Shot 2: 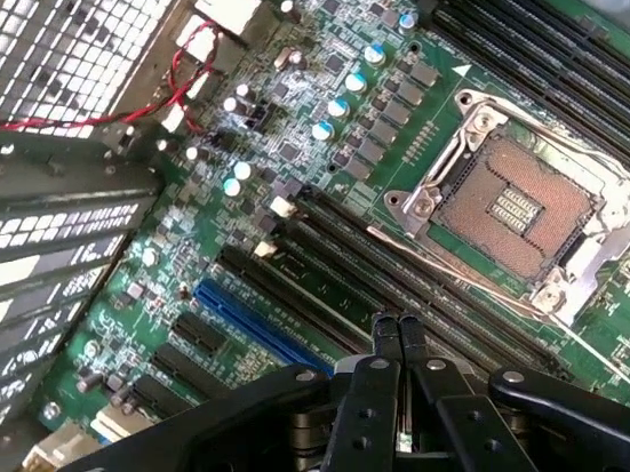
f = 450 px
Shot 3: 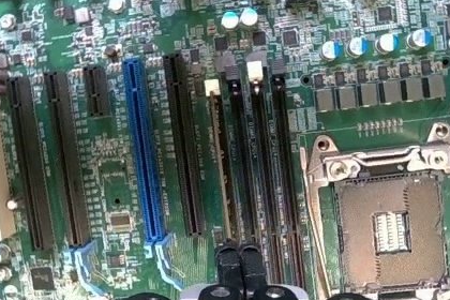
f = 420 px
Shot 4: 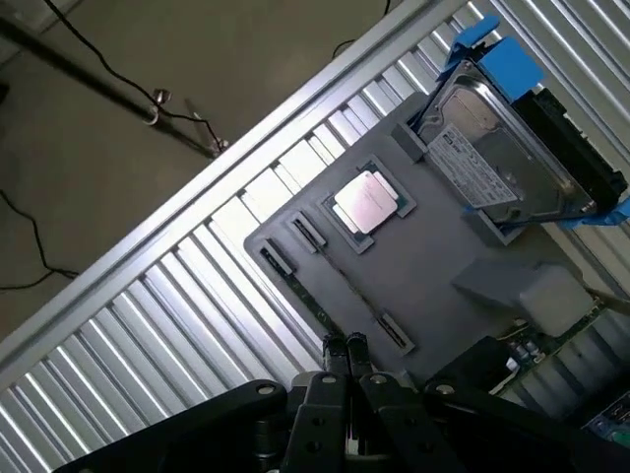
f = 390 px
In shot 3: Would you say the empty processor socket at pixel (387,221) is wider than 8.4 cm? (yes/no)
No.
